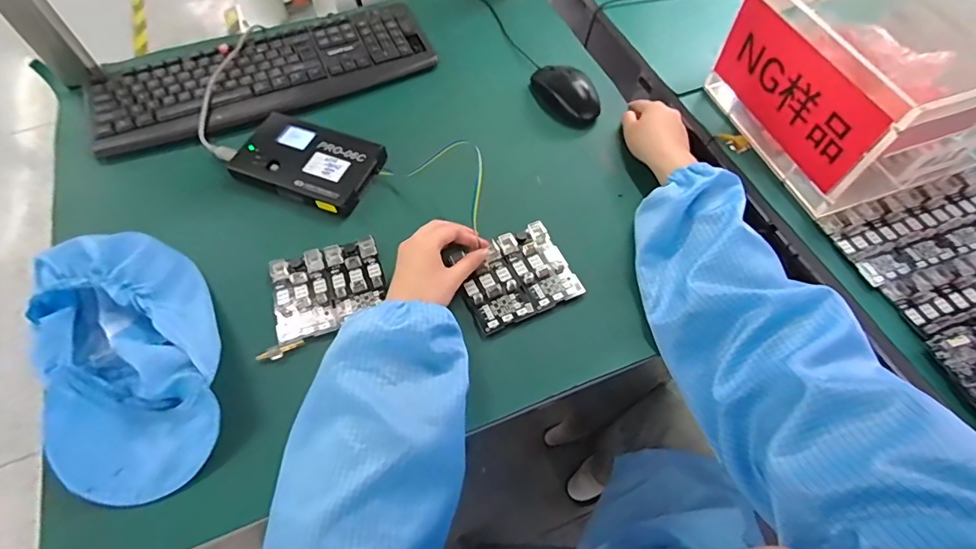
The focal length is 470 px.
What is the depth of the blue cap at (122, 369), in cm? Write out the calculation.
Edges: (122, 231), (122, 507)
Physical size: about 25.3 cm
Apparent size = 507 - 231 = 276 px
Depth = focal length * physical size / apparent size = 470 * 25.3 / 276 = 43.1 cm
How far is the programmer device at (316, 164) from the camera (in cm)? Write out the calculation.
Edges: (244, 143), (368, 184)
Physical size: about 15.7 cm
Apparent size = sqrt((368 - 244)^2 + (184 - 143)^2) = 131 px
Depth = focal length * physical size / apparent size = 470 * 15.7 / 131 = 56.3 cm
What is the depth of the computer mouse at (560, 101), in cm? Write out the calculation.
Edges: (531, 93), (598, 94)
Physical size: about 8.8 cm
Apparent size = sqrt((598 - 531)^2 + (94 - 93)^2) = 67 px
Depth = focal length * physical size / apparent size = 470 * 8.8 / 67 = 61.7 cm
